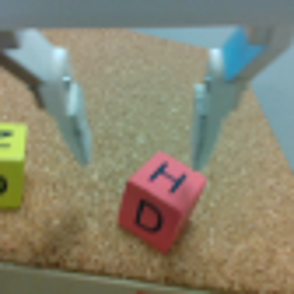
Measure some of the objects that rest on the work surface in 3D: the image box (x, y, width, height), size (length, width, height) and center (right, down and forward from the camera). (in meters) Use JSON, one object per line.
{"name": "red letter cube", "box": [119, 150, 87, 102], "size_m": [0.035, 0.034, 0.037], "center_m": [0.009, 0.032, 0.209]}

